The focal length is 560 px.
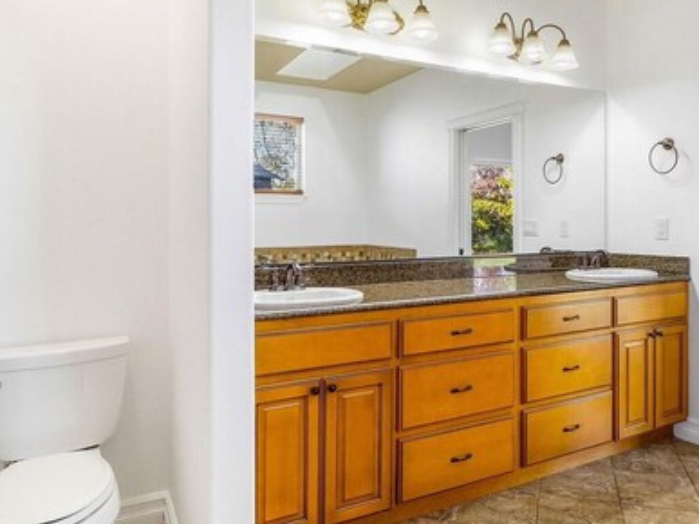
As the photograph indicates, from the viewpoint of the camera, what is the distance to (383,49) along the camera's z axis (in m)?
2.53

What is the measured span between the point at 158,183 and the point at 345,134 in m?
0.86

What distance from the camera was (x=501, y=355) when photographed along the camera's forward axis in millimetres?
2248

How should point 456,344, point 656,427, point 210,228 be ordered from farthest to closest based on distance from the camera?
point 656,427 > point 456,344 > point 210,228

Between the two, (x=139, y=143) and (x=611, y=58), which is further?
(x=611, y=58)

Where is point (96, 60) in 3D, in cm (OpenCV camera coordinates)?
(-91, -74, 210)

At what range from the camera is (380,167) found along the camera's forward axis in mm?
2660

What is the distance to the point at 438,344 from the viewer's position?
211cm

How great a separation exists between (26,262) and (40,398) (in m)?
0.47

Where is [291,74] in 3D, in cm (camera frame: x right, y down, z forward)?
(-25, -83, 246)

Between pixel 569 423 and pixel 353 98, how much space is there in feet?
5.82

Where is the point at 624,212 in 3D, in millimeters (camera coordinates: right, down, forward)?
(1615, -292, 3136)

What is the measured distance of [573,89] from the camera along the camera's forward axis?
3134mm

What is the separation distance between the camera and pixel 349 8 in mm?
2445

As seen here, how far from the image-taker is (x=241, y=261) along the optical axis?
140 centimetres

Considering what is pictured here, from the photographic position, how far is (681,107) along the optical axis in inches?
110

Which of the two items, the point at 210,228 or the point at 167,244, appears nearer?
the point at 210,228

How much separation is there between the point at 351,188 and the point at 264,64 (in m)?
0.66

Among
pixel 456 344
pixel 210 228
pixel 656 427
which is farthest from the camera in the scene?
pixel 656 427

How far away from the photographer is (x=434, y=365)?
2.11m

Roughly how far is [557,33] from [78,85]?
8.02ft

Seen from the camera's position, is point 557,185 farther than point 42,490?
Yes

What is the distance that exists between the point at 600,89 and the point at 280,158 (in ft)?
6.65
